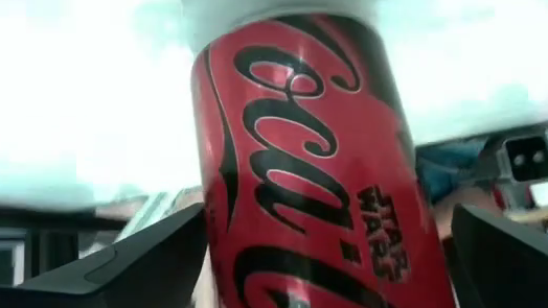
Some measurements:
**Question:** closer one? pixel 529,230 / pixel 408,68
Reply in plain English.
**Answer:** Between pixel 529,230 and pixel 408,68, the one more in the foreground is pixel 529,230.

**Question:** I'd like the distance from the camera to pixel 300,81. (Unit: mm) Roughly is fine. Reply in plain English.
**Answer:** The depth of pixel 300,81 is 85 millimetres.

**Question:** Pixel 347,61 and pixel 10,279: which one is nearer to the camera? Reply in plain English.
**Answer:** Pixel 347,61 and pixel 10,279 differ in depth, and the closer of them is pixel 347,61.

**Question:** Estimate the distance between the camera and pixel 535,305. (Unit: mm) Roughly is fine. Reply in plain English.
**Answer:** The estimated depth of pixel 535,305 from the camera is 69 millimetres.

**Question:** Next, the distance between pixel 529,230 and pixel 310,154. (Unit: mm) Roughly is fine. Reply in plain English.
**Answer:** The real-world distance between pixel 529,230 and pixel 310,154 is approximately 58 millimetres.

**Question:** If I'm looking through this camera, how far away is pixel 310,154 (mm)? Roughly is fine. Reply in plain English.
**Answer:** Measured from the camera, pixel 310,154 is 79 millimetres away.

